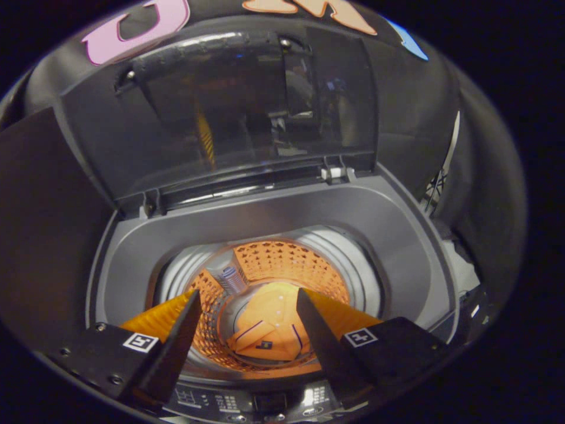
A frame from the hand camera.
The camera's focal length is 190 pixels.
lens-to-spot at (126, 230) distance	0.172m
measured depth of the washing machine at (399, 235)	0.181m
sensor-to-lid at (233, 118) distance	0.177m
